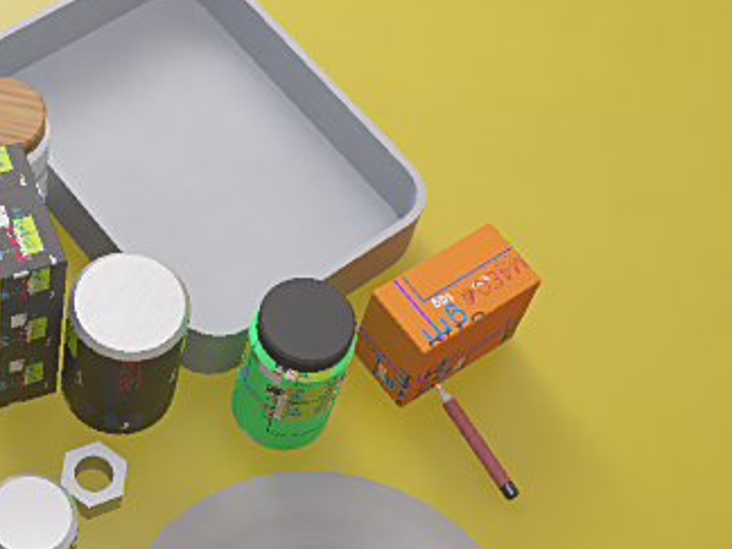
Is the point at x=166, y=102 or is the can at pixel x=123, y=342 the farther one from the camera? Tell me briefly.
My answer is the point at x=166, y=102.
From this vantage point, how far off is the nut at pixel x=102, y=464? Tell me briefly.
It's roughly 113.5 cm from the lens.
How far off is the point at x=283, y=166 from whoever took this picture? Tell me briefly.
The depth is 128.3 cm.
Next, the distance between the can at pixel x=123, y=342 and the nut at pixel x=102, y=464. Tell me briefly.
Roughly 10.4 cm.
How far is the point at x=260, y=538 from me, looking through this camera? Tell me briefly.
The depth is 113.2 cm.
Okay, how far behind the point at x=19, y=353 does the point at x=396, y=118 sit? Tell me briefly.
Approximately 22.8 cm.
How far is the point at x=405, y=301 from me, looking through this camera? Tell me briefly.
Roughly 115.6 cm from the viewpoint.
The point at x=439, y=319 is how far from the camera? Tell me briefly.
Around 115.4 cm.
